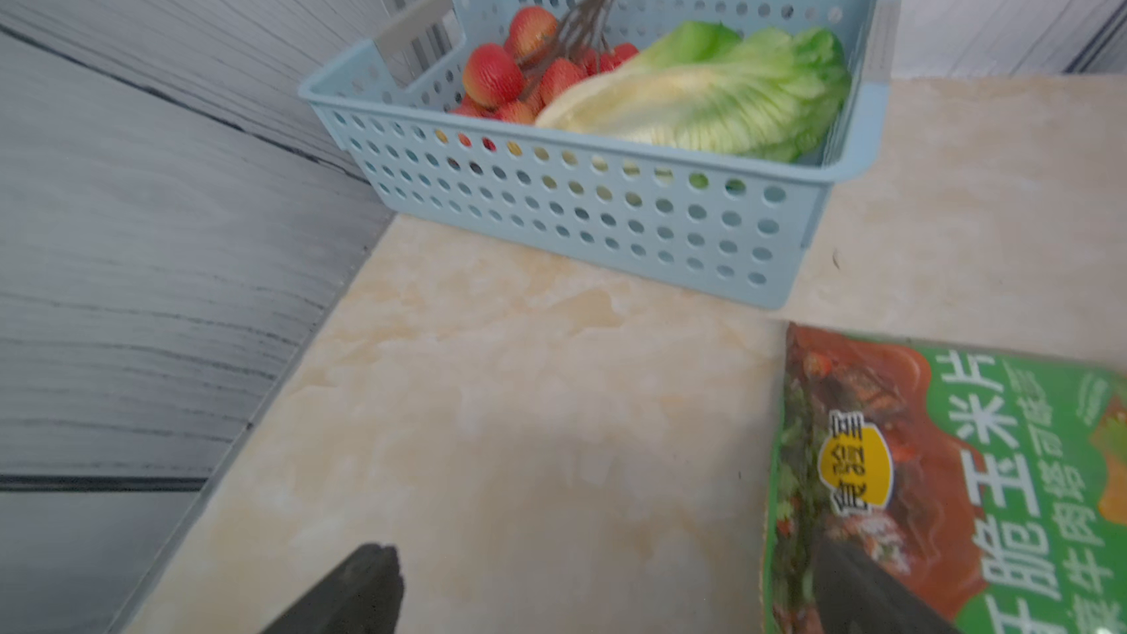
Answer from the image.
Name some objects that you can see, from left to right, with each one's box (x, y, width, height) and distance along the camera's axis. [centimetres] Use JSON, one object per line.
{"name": "red fruit", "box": [463, 44, 62, 64], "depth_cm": 28.0}
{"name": "red fruit", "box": [496, 101, 39, 24], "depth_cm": 27.1}
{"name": "red fruit", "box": [506, 6, 52, 54], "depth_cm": 29.0}
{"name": "green lettuce", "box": [537, 22, 314, 140], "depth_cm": 21.1}
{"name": "red fruit", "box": [539, 58, 47, 47], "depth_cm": 27.3}

